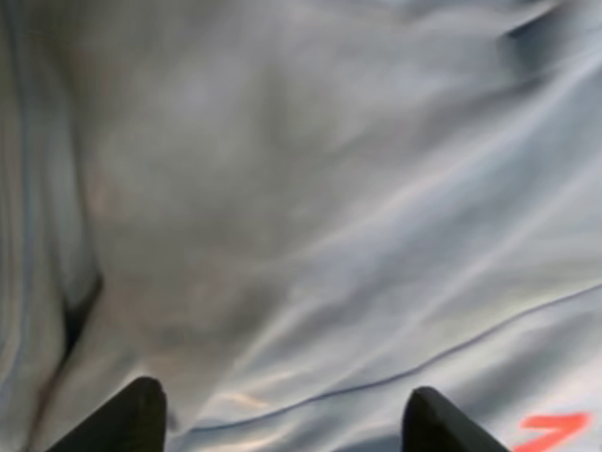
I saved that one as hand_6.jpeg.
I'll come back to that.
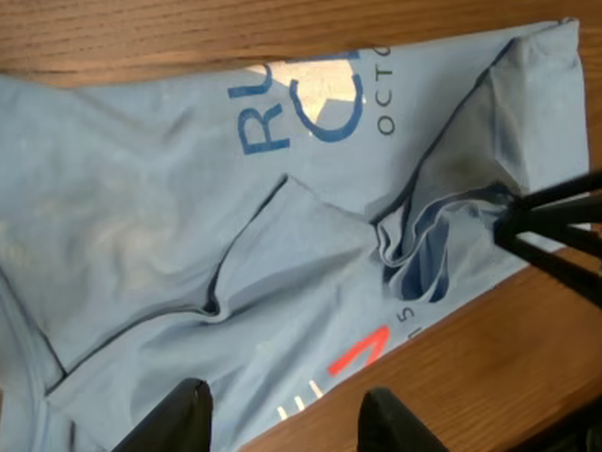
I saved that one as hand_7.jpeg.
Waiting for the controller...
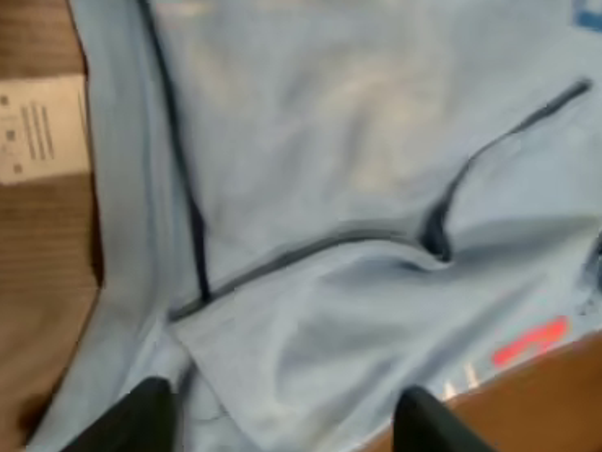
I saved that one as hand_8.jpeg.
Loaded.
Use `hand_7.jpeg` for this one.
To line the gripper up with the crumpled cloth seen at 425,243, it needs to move 9.6 centimeters right.
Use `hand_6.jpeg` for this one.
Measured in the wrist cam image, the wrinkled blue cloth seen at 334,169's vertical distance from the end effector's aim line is 1.8 centimeters up.
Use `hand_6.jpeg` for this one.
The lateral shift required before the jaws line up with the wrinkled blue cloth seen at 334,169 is 1.4 centimeters right.
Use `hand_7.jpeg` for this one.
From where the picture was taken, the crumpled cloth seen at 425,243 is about 37.0 centimeters away.
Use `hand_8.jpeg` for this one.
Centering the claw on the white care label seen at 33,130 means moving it 6.3 centimeters left and 3.4 centimeters up.
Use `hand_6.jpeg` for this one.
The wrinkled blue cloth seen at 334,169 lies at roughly 15.2 centimeters from the camera.
